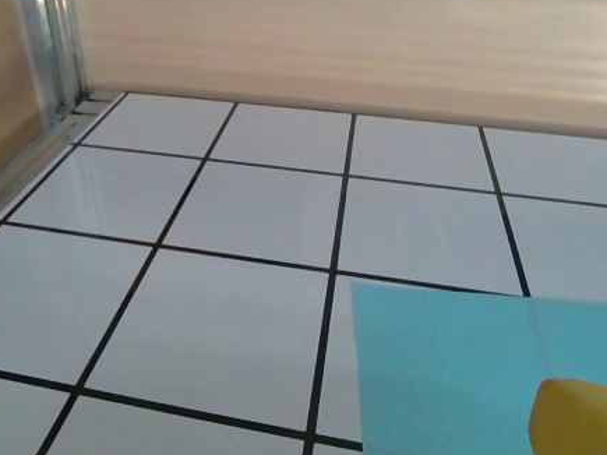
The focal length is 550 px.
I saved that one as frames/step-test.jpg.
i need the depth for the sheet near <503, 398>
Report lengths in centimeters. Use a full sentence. From the lens, the sheet near <503, 398> is about 24.5 centimetres away.
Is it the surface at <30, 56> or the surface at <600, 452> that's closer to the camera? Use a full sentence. Of the surface at <30, 56> and the surface at <600, 452>, the shallower in depth is the surface at <600, 452>.
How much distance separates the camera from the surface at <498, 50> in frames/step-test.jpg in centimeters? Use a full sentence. From where the picture was taken, the surface at <498, 50> in frames/step-test.jpg is about 45.4 centimetres away.
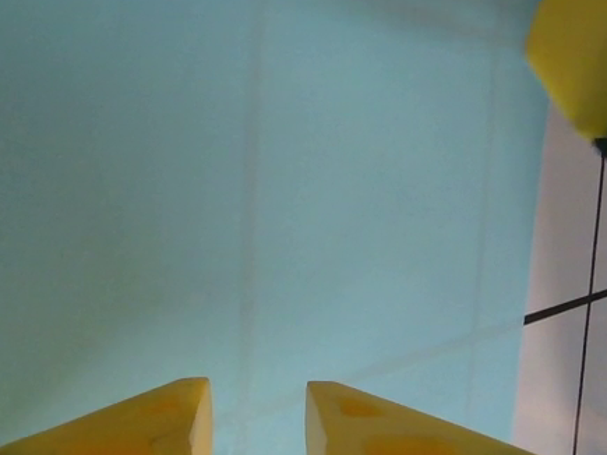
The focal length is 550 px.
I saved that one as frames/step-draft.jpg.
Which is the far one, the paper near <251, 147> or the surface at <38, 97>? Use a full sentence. Of the paper near <251, 147> and the surface at <38, 97>, the camera is farther from the paper near <251, 147>.
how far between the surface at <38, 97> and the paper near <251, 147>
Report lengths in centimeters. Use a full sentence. Measured in 3D, the distance from the surface at <38, 97> to the paper near <251, 147> is 4.6 centimetres.
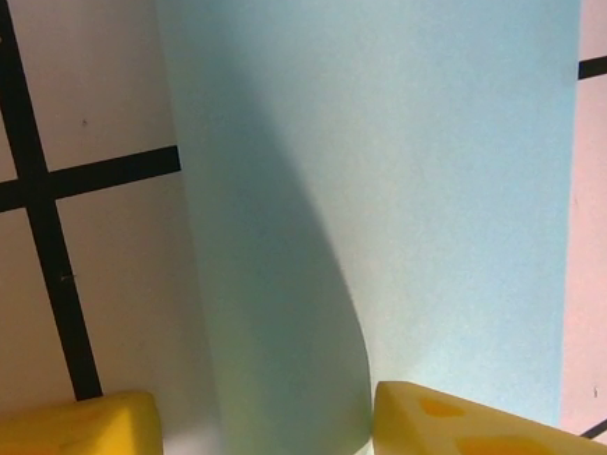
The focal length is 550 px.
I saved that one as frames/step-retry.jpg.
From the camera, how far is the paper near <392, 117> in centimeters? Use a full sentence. The distance from the camera to the paper near <392, 117> comes out to 10.0 centimetres.
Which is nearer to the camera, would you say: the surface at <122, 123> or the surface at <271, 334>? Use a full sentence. When the surface at <122, 123> and the surface at <271, 334> are compared by distance to the camera, the closer is the surface at <122, 123>.
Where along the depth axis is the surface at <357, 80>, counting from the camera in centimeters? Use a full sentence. Along the camera's viewing axis, the surface at <357, 80> is 9.4 centimetres out.
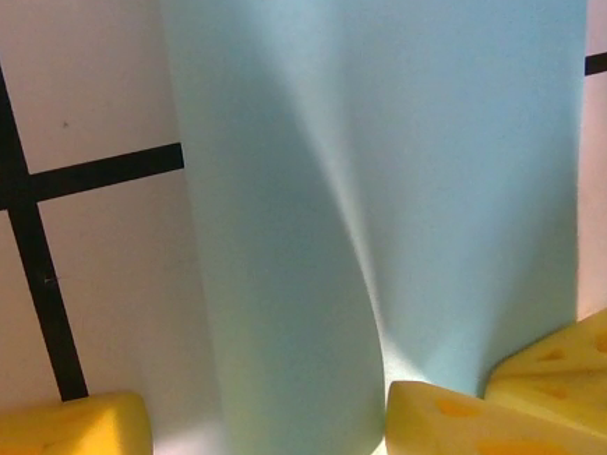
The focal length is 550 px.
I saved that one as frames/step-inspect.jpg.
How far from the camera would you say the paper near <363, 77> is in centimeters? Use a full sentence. Seen from the camera, the paper near <363, 77> lies at a depth of 9.3 centimetres.
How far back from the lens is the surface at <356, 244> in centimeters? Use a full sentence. The z-distance from the camera to the surface at <356, 244> is 10.2 centimetres.
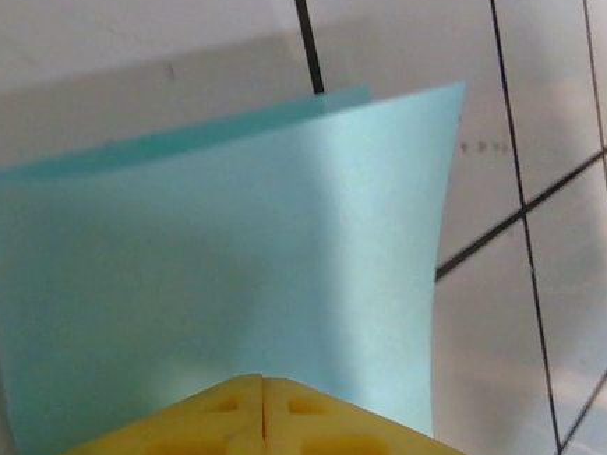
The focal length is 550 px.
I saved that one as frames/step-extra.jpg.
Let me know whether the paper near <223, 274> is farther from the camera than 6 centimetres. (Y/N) Y
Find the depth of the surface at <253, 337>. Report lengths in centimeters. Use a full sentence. The camera is separated from the surface at <253, 337> by 11.2 centimetres.
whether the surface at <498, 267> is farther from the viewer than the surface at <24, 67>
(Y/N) Y
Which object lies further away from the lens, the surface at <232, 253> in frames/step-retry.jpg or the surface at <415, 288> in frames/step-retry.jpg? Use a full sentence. Between the surface at <415, 288> in frames/step-retry.jpg and the surface at <232, 253> in frames/step-retry.jpg, the one that lies farther from the camera is the surface at <415, 288> in frames/step-retry.jpg.
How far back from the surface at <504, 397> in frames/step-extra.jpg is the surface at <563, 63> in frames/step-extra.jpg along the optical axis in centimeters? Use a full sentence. The depth gap between the surface at <504, 397> in frames/step-extra.jpg and the farther surface at <563, 63> in frames/step-extra.jpg is 4.5 centimetres.
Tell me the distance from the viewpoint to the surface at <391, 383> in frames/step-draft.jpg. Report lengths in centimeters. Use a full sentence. The image puts the surface at <391, 383> in frames/step-draft.jpg at a depth of 16.7 centimetres.
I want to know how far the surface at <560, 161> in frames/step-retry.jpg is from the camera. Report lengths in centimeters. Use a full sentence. The depth of the surface at <560, 161> in frames/step-retry.jpg is 12.7 centimetres.
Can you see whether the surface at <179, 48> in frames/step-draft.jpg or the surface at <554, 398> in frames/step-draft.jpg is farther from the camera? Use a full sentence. Of the surface at <179, 48> in frames/step-draft.jpg and the surface at <554, 398> in frames/step-draft.jpg, the more distant from the viewpoint is the surface at <554, 398> in frames/step-draft.jpg.
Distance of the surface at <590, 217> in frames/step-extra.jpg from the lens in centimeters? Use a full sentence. The depth of the surface at <590, 217> in frames/step-extra.jpg is 26.5 centimetres.
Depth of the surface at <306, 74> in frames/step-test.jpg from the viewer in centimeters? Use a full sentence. The surface at <306, 74> in frames/step-test.jpg appears at a camera distance of 48.5 centimetres.
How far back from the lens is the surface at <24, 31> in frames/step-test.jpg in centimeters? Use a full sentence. By my estimate, the surface at <24, 31> in frames/step-test.jpg is 45.6 centimetres from the camera.
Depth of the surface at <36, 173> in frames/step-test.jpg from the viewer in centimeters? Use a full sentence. The camera is separated from the surface at <36, 173> in frames/step-test.jpg by 36.9 centimetres.
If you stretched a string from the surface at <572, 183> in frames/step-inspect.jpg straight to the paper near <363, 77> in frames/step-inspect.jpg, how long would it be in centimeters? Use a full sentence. The segment joining the surface at <572, 183> in frames/step-inspect.jpg and the paper near <363, 77> in frames/step-inspect.jpg has a length of 6.0 centimetres.
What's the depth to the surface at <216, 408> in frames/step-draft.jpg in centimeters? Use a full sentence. The distance between the lens and the surface at <216, 408> in frames/step-draft.jpg is 12.3 centimetres.
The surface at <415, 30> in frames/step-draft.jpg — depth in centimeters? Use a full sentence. The camera is separated from the surface at <415, 30> in frames/step-draft.jpg by 15.4 centimetres.
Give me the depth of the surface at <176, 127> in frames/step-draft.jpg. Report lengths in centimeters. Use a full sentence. The z-distance from the camera to the surface at <176, 127> in frames/step-draft.jpg is 10.6 centimetres.
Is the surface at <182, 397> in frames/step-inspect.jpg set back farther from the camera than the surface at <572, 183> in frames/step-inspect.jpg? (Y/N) N
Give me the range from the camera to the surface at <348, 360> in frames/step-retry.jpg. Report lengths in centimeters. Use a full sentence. From where the picture was taken, the surface at <348, 360> in frames/step-retry.jpg is about 10.7 centimetres away.
